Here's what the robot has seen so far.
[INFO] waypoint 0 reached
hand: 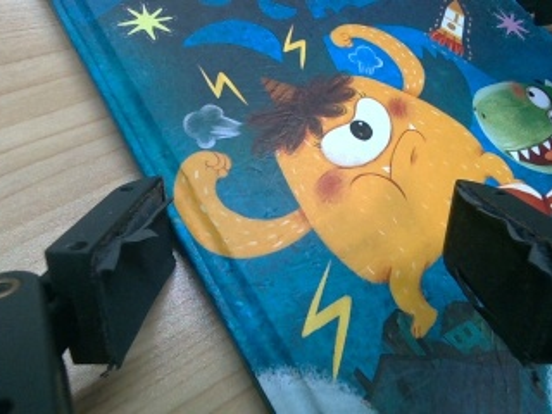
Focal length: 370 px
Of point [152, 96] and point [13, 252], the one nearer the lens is point [13, 252].
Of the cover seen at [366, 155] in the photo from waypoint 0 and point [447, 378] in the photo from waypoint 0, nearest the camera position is point [447, 378] in the photo from waypoint 0.
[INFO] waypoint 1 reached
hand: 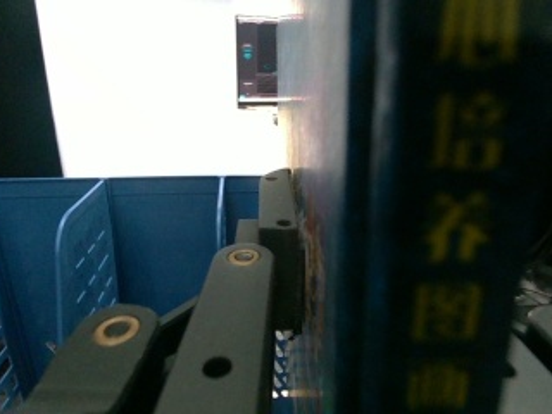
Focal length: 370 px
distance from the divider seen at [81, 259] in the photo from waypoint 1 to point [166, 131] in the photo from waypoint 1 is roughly 1.358 m
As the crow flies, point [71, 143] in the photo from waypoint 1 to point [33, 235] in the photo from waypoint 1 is 1.299 m.
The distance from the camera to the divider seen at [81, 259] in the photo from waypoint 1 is 0.222 m.
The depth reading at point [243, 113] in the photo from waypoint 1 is 1.578 m.
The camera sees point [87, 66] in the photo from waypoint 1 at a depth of 1.328 m.
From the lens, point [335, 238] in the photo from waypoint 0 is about 0.106 m away.
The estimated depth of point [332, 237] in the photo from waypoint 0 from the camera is 0.106 m.
